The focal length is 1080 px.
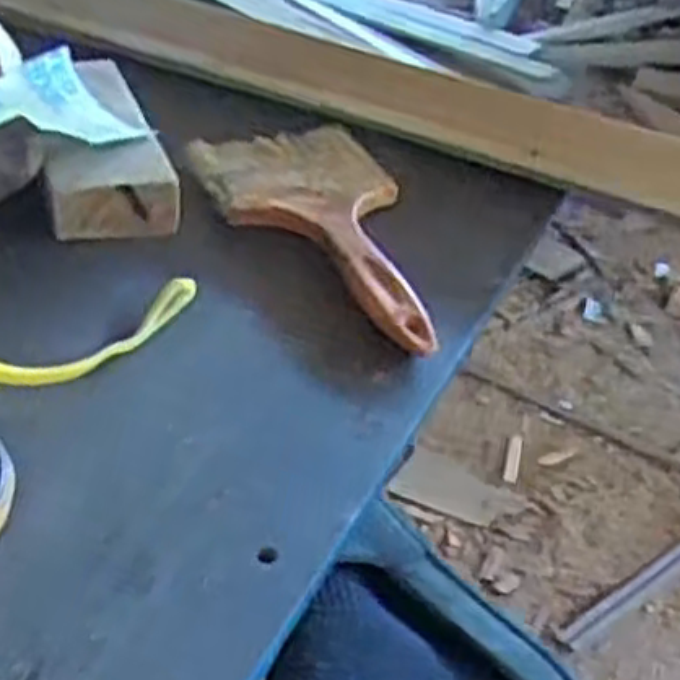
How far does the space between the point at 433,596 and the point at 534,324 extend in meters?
1.369

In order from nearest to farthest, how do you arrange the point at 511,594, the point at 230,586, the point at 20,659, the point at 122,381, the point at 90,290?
the point at 20,659, the point at 230,586, the point at 122,381, the point at 90,290, the point at 511,594

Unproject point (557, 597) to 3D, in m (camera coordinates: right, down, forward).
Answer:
(0.273, 0.325, 1.351)

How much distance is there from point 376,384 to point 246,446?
67 mm

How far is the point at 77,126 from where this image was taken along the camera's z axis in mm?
506

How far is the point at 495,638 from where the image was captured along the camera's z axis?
513 millimetres

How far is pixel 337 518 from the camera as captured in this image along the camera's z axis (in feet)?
1.222

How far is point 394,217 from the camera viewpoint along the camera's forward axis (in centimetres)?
53.7

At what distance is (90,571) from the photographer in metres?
0.337

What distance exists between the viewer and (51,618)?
32.0 cm

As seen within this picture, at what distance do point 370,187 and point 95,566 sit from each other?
0.265m

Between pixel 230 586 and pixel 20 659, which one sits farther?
pixel 230 586

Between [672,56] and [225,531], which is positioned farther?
[672,56]

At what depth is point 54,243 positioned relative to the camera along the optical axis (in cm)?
47.8

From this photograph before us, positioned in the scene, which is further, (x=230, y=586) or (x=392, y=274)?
(x=392, y=274)

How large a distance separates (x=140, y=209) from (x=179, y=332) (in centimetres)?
7.6

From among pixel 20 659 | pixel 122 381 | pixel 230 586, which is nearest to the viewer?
pixel 20 659

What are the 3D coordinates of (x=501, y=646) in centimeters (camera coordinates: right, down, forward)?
(7.7, 14.6, 51.0)

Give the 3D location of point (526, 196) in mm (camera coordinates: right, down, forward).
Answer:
(95, -73, 563)

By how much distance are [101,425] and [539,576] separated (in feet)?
3.554

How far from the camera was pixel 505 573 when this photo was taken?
138.8 cm

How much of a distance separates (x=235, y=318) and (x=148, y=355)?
0.046 metres

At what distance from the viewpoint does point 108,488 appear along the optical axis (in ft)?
1.202
